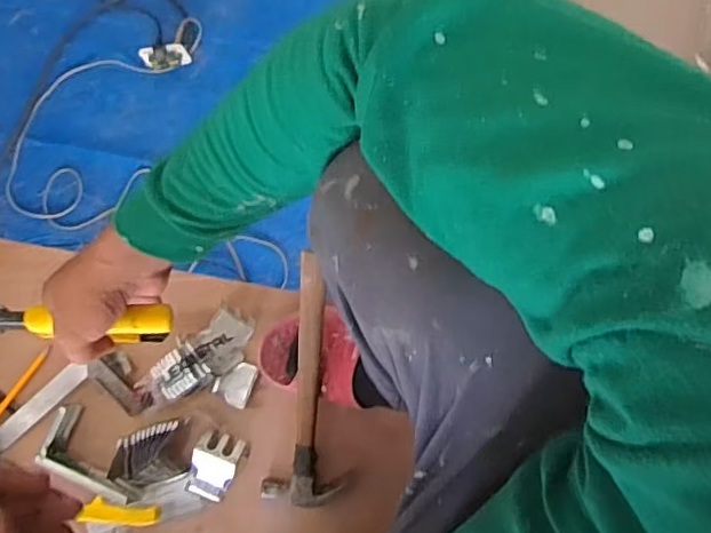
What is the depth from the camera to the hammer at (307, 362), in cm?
75.4
